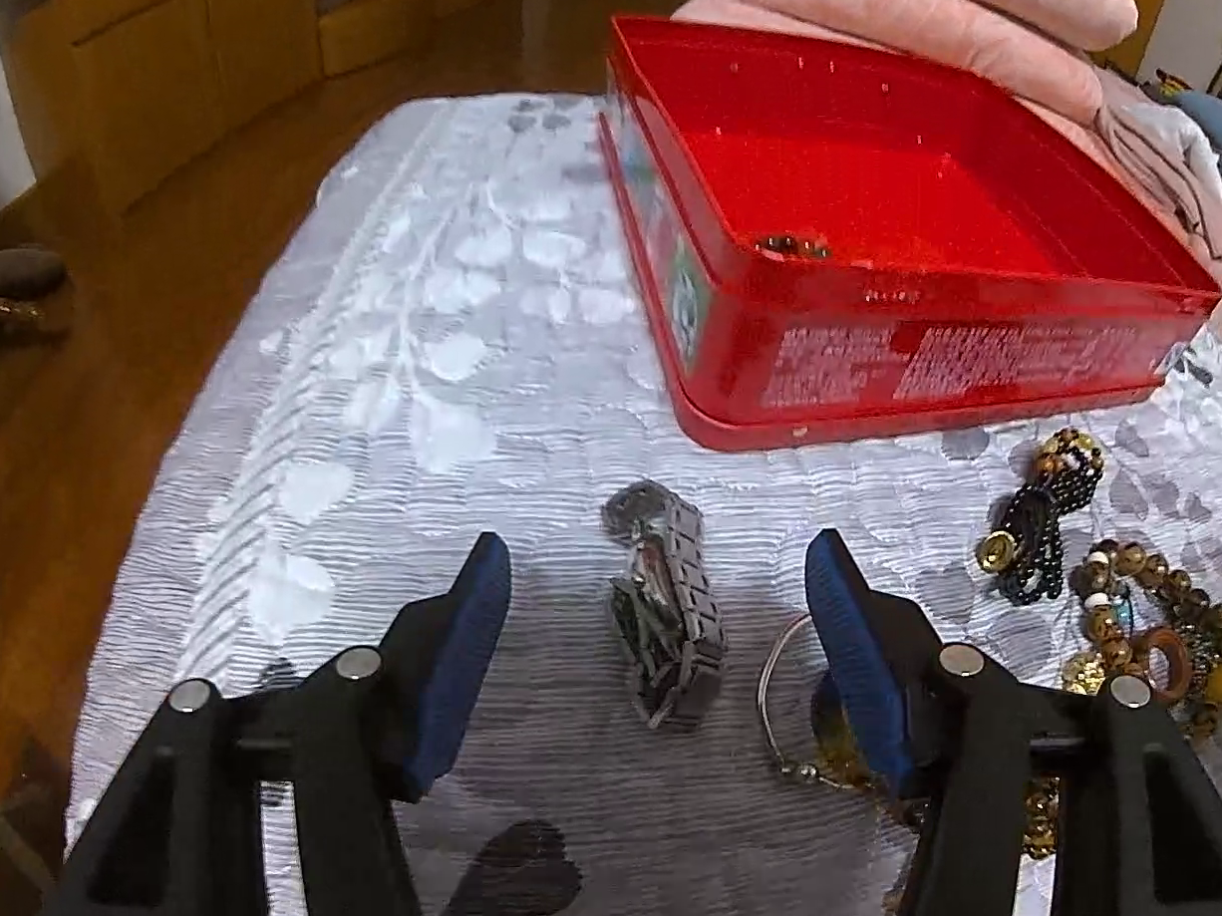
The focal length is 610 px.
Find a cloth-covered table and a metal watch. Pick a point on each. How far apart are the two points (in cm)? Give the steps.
Cloth-covered table: at (420, 342), depth ≈ 19.2 cm
Metal watch: at (668, 620), depth ≈ 12.4 cm
Offset in the image plane ≈ 10.3 cm
Depth offset = 19.2 − 12.4 = 6.8 cm
Distance = √(offset in the image plane² + depth offset²) = √(10.3² + 6.8²) = 12.3 cm
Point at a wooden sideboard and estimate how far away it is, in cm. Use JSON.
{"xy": [209, 23], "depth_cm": 93.5}
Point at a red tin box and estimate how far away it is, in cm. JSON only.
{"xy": [897, 223], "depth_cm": 29.6}
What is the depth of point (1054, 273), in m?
0.292
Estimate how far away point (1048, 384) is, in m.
0.190
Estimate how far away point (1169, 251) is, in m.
0.214
